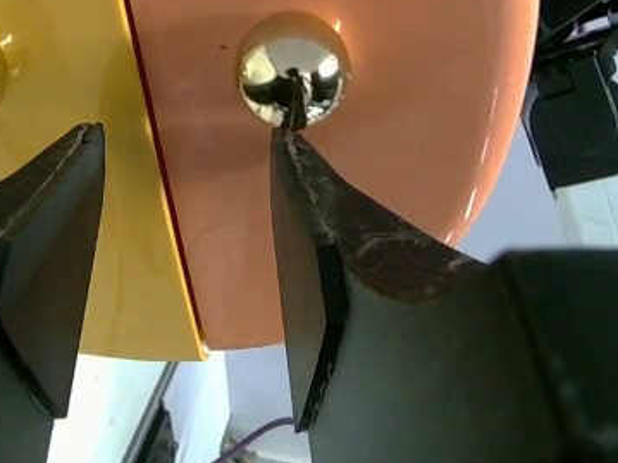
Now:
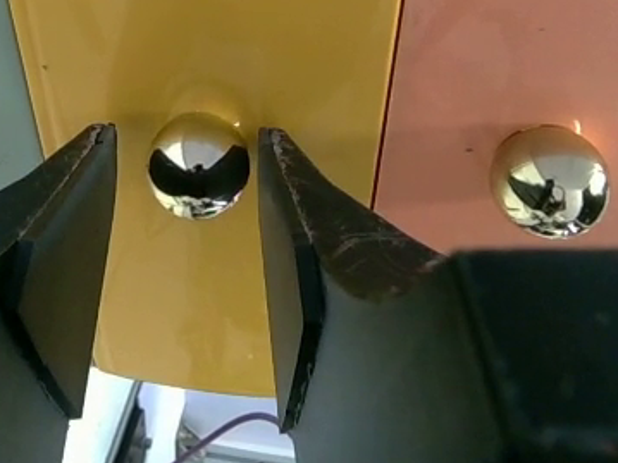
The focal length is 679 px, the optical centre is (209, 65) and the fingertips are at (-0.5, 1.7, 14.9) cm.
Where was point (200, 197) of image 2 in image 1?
out of view
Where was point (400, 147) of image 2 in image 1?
[154, 49]
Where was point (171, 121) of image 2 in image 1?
out of view
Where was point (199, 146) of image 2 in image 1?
out of view
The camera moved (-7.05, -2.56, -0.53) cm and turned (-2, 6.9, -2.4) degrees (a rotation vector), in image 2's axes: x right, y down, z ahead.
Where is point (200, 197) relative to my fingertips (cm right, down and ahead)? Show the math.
Match in image 1: out of view, so can't triangulate
Estimated depth ≈ 14.1 cm
Right of the camera = (x - centre x) × depth / focal length = (200 - 209) × 14.1 / 679 = -0.2 cm
Down from the camera = (y - centre y) × depth / focal length = (197 - 65) × 14.1 / 679 = 2.7 cm
From the fingertips = (right, down, depth) - fingertips = (-0.2, 2.7, 14.1) - (-0.5, 1.7, 14.9) = (0.3, 1.0, -0.8) cm
Between the fingers? yes
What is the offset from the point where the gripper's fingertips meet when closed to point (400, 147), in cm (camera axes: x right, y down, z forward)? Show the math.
Match in image 1: (154, 49)
Lens distortion: small
Corrected for the turn = (154, 49) rotated by (2, -6.9, 2.4) degrees = (72, 21)
Disparity in x = 72 - 400 = -328 px
Pixels from centre = 72 - 209 = -137 px
Depth = (focal length × move right - pixels from centre × move ahead) / disparity = (679 × (-7.05) - (-137) × (-0.53)) / (-328) = (-4786.95 - 72.61) / (-328) = -4859.56 / (-328) = 14.8 cm
Right of the camera = (x - centre x) × depth / focal length = (400 - 209) × 14.8 / 679 = 4.2 cm
Down from the camera = (y - centre y) × depth / focal length = (147 - 65) × 14.8 / 679 = 1.8 cm
From the fingertips = (right, down, depth) - fingertips = (4.2, 1.8, 14.8) - (-0.5, 1.7, 14.9) = (4.7, 0.1, -0.1) cm
Between the fingers? maybe
